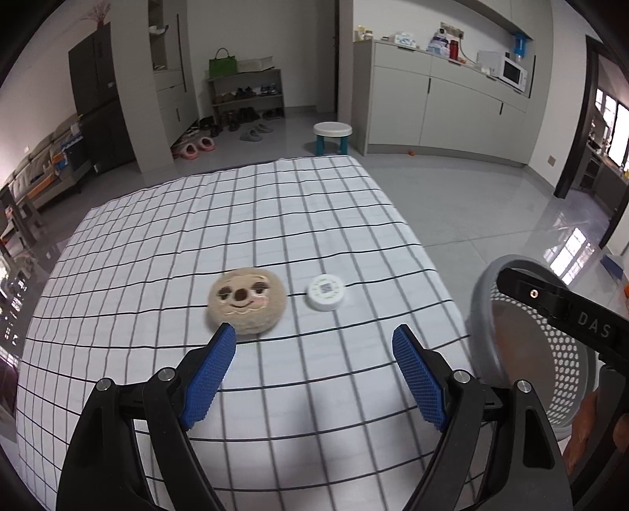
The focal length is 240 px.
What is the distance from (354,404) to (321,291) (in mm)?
114

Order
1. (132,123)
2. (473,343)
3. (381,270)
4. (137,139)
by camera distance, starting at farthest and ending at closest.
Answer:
(137,139) > (132,123) > (381,270) > (473,343)

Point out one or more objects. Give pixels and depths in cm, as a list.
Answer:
- small white round lid (326,291): 24.0 cm
- checked tablecloth (196,235): 31.8 cm
- small white stool (332,129): 137.0 cm
- shoe rack (247,98): 203.3 cm

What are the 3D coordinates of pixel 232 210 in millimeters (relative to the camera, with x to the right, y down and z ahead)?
(-129, -83, 357)

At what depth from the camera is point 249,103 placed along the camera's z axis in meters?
2.243

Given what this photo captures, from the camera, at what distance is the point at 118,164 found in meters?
1.846

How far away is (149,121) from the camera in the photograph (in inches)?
51.03

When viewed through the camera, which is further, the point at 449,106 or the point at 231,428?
the point at 449,106

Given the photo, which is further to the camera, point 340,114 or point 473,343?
point 340,114

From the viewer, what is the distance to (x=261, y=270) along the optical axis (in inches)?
8.89

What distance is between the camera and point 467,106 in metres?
1.261

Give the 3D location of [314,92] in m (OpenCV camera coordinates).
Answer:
(-0.008, -2.041, 2.360)

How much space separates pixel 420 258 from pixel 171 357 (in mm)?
305

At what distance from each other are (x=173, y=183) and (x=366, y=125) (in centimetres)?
135.4

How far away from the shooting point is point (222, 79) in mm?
1957

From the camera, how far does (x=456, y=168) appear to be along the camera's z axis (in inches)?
58.89

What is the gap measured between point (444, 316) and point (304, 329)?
0.478 ft

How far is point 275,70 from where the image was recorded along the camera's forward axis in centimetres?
190.6
